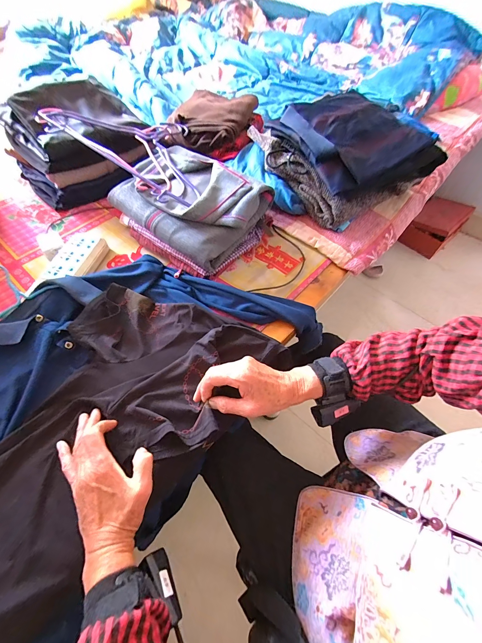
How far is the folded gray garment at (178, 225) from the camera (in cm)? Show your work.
Edges: (124, 181), (232, 260)
Actual size ≈ 27.9 cm
Apparent size = sqrt((232 - 124)^2 + (260 - 181)^2) = 134 px
Focal length ≈ 280 px
Depth = focal length * actual size / apparent size = 280 * 27.9 / 134 = 58.3 cm
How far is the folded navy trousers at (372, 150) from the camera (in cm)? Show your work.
Edges: (288, 137), (436, 137)
Actual size ≈ 33.2 cm
Apparent size = 436 - 288 = 148 px
Depth = focal length * actual size / apparent size = 280 * 33.2 / 148 = 62.8 cm
